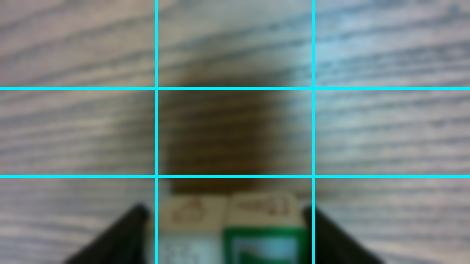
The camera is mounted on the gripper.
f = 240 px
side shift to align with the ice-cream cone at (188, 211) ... Left: 1.8 centimetres.
